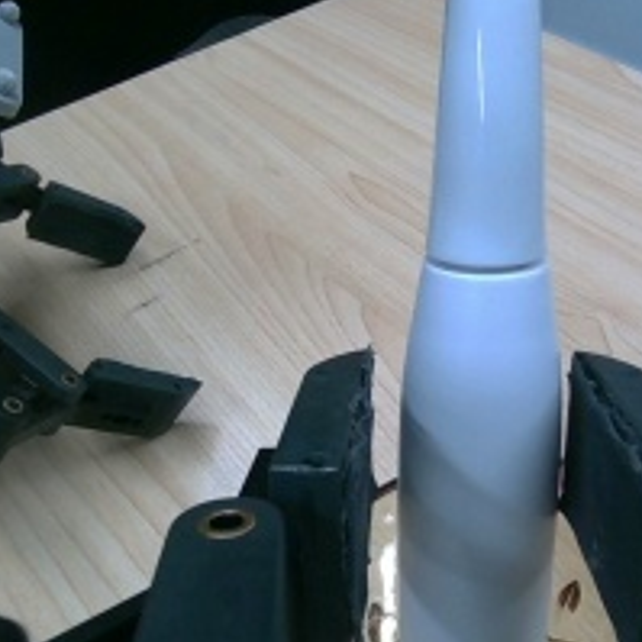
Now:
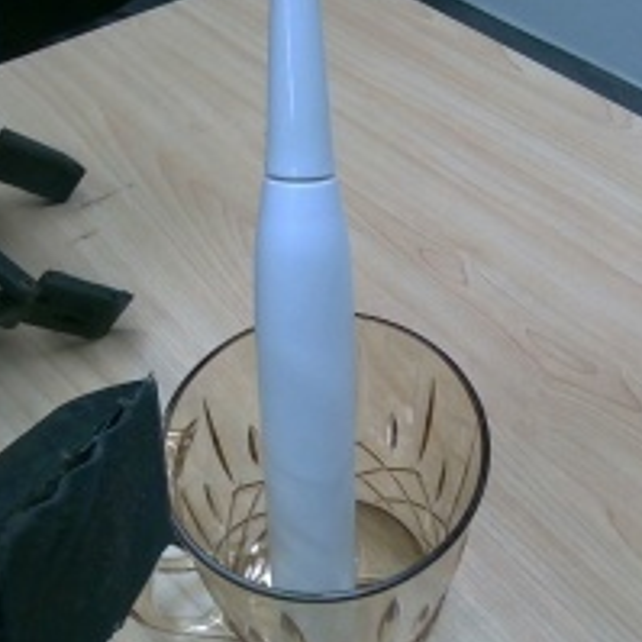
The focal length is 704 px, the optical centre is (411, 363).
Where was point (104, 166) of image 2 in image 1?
[168, 219]
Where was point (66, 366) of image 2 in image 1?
[120, 472]
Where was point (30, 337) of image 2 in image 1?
[77, 436]
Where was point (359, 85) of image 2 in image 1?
hidden
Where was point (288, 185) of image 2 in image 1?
[468, 276]
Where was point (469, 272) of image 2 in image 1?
[612, 339]
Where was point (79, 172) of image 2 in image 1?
[137, 228]
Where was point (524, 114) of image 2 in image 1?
out of view
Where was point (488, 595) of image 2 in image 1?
out of view
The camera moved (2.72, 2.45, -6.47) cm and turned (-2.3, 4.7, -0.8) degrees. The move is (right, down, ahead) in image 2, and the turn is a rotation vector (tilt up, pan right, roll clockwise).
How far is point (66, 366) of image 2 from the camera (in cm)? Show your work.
In image 1: (120, 472)
Lens distortion: small
With the camera's turn undone = (120, 472) rotated by (2.3, -4.7, 0.8) degrees = (50, 442)
Disparity in y = 442 − 366 = 76 px
Pixels from centre = 442 − 363 = 79 px
Depth = (focal length × move down − pixels from centre × move ahead) / disparity = (704 × 2.45 − 79 × (-6.47)) / 76 = (1724.8 − (-511.13)) / 76 = 2235.93 / 76 = 29.4 cm
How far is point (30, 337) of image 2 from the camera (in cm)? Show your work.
In image 1: (77, 436)
Lens distortion: small
With the camera's turn undone = (77, 436) rotated by (2.3, -4.7, 0.8) degrees = (4, 405)
Disparity in y = 405 − 337 = 68 px
Pixels from centre = 405 − 363 = 42 px
Depth = (focal length × move down − pixels from centre × move ahead) / disparity = (704 × 2.45 − 42 × (-6.47)) / 68 = (1724.8 − (-271.74)) / 68 = 1996.54 / 68 = 29.4 cm
